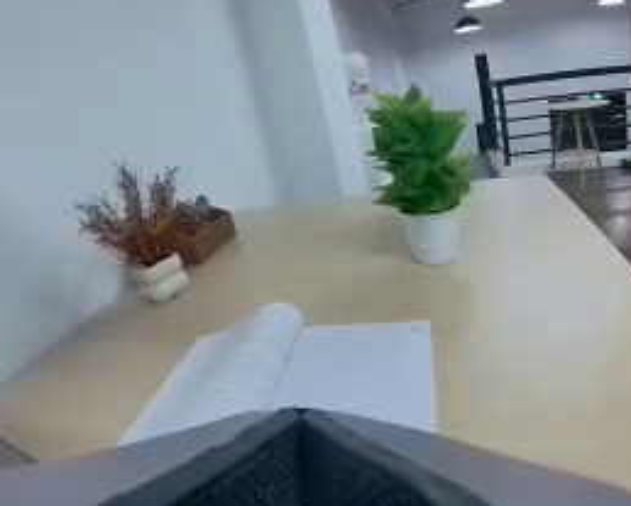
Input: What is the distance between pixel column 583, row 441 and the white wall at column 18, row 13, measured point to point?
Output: Estimated: 113.9cm.
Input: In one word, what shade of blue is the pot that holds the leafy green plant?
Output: White
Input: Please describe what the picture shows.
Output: The picture shows a pale tabletop holding an open book or document, a leafy plant in a pot and a dried arrangement beside a small brown box, with a black railing and a stool in the background.
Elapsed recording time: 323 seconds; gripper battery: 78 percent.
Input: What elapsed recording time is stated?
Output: 323 seconds.
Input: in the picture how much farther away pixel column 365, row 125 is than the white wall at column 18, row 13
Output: by 169.5cm
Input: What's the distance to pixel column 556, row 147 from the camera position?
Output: Roughly 295.8cm.
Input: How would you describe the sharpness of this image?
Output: Somewhat soft and blurry.
